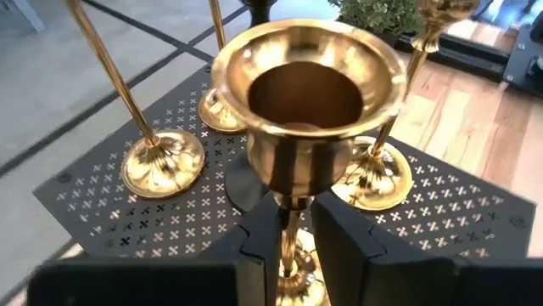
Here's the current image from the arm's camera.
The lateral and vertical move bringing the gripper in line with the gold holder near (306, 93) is 0.0 in right and 1.7 in up.
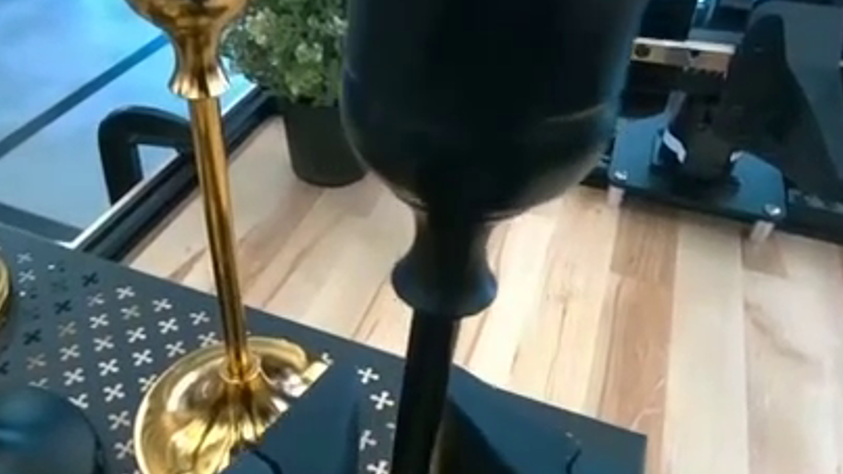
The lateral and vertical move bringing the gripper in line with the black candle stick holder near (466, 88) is 0.0 in right and 2.0 in up.
